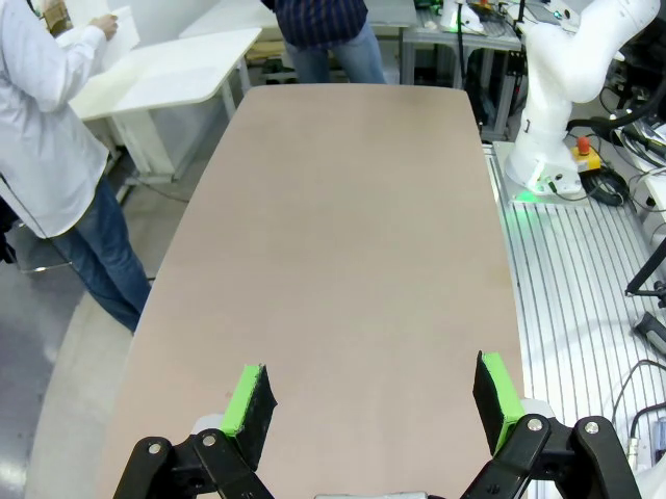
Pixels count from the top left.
Q: Along the viewing direction, how far away is the arm bases at (557, 115), in cm? Round it.
A: 71cm
Q: How far back from the lens is the surface at (408, 242), in cm? Round it.
A: 62cm
Q: Give the depth of the surface at (95, 435) relative to the camera. [cm] Round it.
A: 126cm
Q: Report the depth value at the surface at (127, 143). [cm] Round it.
A: 186cm
Q: Tell me which of the surface at (429, 306) and the surface at (380, 464) sits nearer to the lens.
A: the surface at (380, 464)
Q: Say whether the surface at (248, 266) is located less than 30cm from the camera that shot this.
A: no
